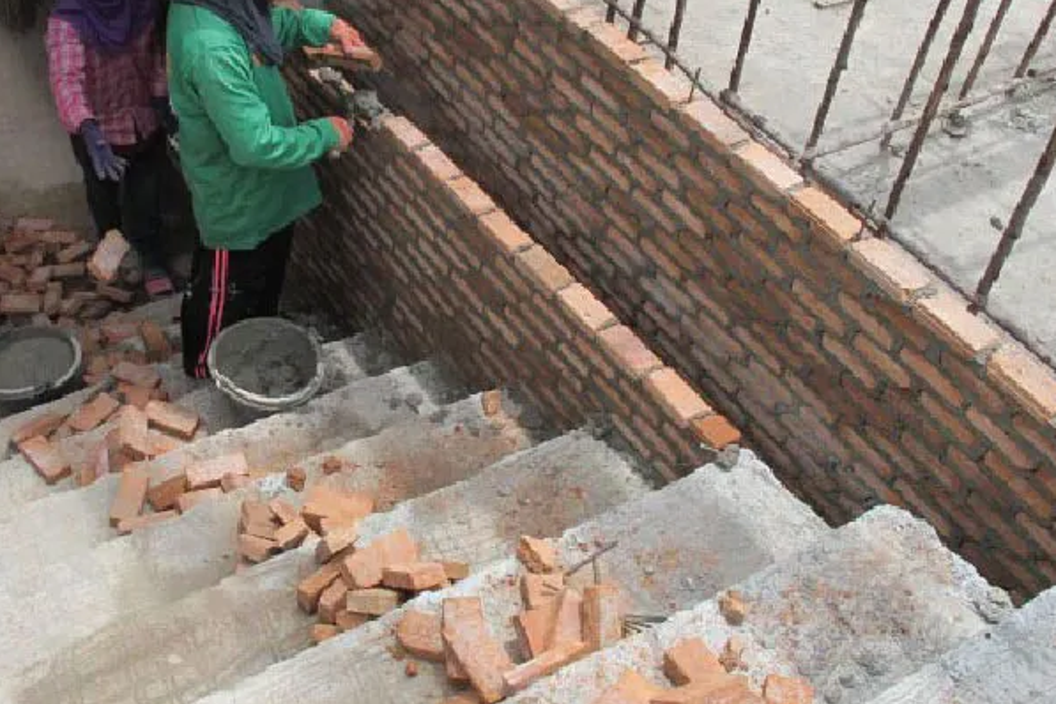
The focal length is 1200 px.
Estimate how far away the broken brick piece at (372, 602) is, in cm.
335.4
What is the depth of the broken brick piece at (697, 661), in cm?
284.0
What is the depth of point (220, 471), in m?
4.234
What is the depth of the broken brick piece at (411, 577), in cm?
337.5
